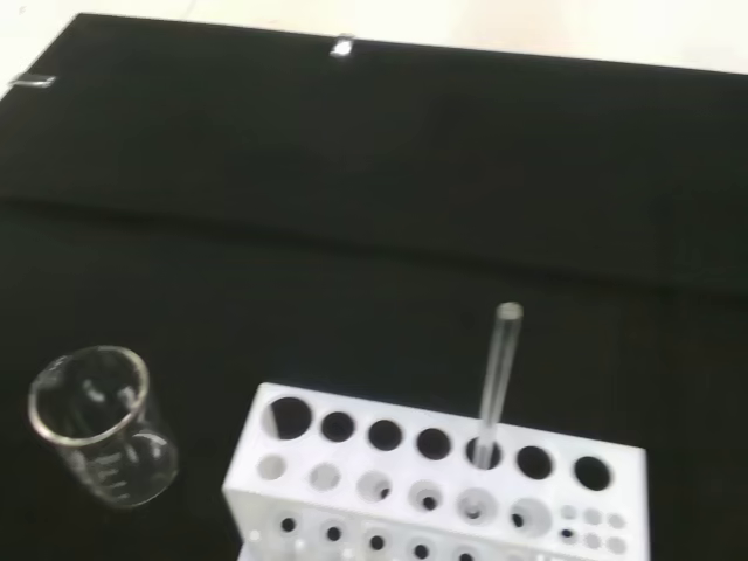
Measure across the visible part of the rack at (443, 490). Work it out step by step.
Real size ≈ 23.2 cm
Opposite edges: (228, 471), (646, 471)
Apparent size = 646 - 228 = 418 px
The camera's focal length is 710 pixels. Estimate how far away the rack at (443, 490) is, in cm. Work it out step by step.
Distance from the camera = focal length × real size / apparent size = 710 × 23.2 / 418 = 39.4 cm
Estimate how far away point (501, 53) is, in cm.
83.9
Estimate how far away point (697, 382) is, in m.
0.539
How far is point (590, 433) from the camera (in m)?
0.512
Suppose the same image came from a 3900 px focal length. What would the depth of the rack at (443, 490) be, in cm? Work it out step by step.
Distance from the camera = focal length × real size / apparent size = 3900 × 23.2 / 418 = 216.5 cm
